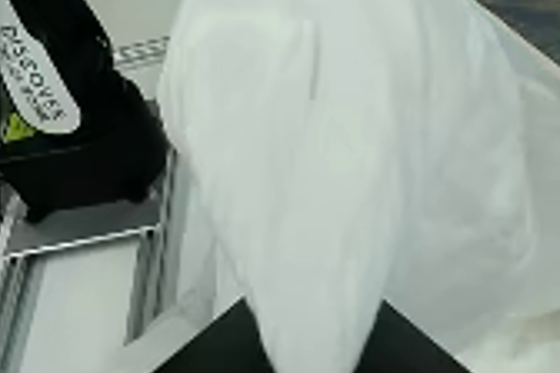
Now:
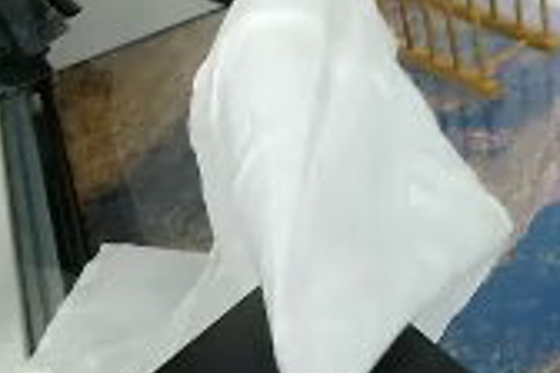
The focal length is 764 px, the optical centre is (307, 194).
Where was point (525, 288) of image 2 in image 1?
out of view
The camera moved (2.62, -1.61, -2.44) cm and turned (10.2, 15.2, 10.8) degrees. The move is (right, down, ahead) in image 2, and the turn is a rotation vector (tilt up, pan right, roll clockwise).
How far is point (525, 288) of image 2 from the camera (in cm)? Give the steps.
Same point in image 1: out of view, so can't triangulate
Depth ≈ 63.1 cm
